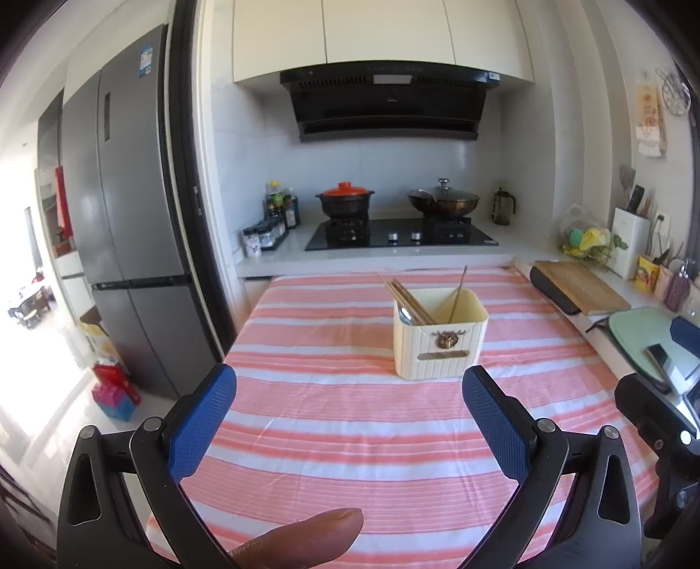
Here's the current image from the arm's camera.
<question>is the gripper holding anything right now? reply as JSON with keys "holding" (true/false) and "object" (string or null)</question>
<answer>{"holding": false, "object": null}</answer>
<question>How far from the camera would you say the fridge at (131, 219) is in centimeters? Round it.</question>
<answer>79 cm</answer>
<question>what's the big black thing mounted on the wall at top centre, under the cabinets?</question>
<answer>a range hood</answer>
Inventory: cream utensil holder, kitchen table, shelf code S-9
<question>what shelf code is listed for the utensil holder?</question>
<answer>The utensil holder's shelf code is S-9.</answer>
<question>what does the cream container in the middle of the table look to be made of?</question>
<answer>It looks like it's made of plastic.</answer>
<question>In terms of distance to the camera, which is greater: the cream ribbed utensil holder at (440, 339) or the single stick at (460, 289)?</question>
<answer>the single stick</answer>
